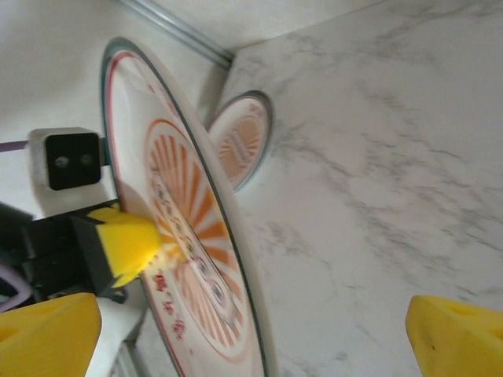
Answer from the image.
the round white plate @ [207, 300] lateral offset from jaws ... 2.1 centimetres left.
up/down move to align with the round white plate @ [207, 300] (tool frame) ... 3.0 centimetres down.
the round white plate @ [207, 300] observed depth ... 13.8 centimetres.
